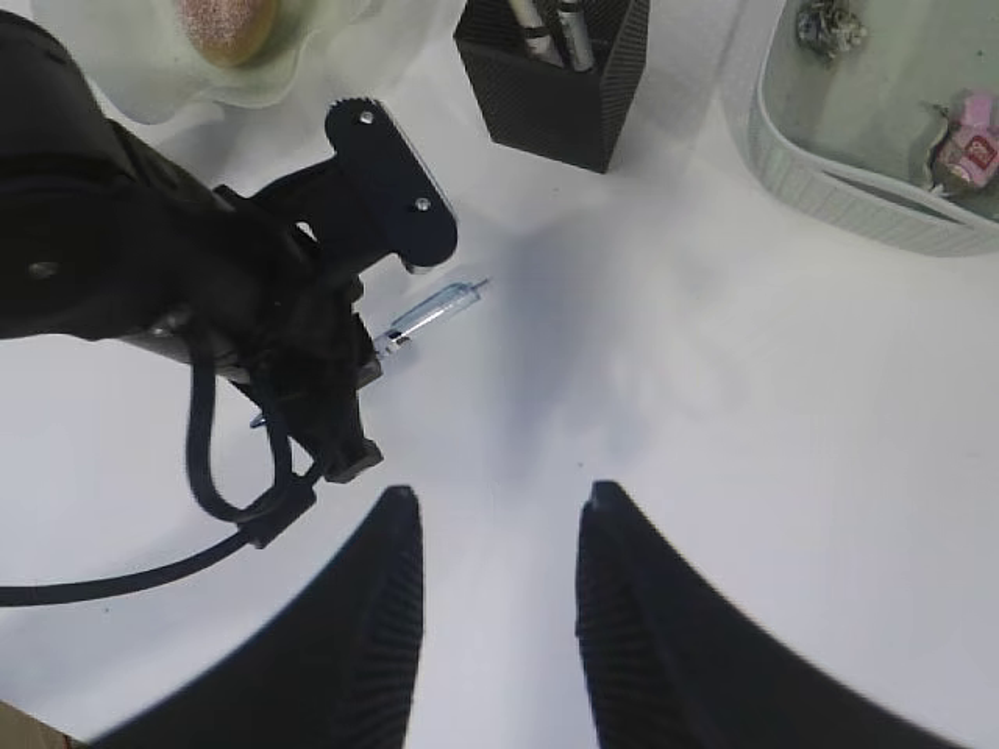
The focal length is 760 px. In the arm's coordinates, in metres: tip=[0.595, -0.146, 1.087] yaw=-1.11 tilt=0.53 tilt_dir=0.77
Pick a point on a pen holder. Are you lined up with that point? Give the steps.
Pen holder: at (547, 110)
Where the gripper would land: (580, 433)
Gap right in the picture ~ -0.013 m
Gap up in the picture ~ 0.164 m
Picture right, in the arm's axes = (cos(yaw), sin(yaw)) = (cos(-1.11), sin(-1.11)) = (0.445, -0.896)
Picture up, in the arm's axes = (-sin(yaw), cos(yaw)) = (0.896, 0.445)
Move = gap right * picture right + gap up * picture up = -0.013 * (0.445, -0.896) + 0.164 * (0.896, 0.445) = (0.141, 0.085) m
New position = tip + move = (0.595, -0.146) + (0.141, 0.085) = (0.736, -0.061) m
Length of the move = sqrt(0.141**2 + 0.085**2) = 0.165 m
Lined up (within 0.02 m)? 0.165 >= 0.02, so no
